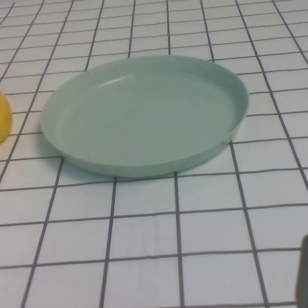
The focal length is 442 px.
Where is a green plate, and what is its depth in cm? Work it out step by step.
Location: (143, 114)
Edges: (41, 116), (244, 116)
Apparent span = 244 - 41 = 203 px
True span ≈ 18.1 cm
Depth = focal length × true span / apparent span = 442 × 18.1 / 203 = 39.4 cm
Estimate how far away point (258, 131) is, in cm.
39.2
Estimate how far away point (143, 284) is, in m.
0.270
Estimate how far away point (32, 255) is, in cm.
29.6
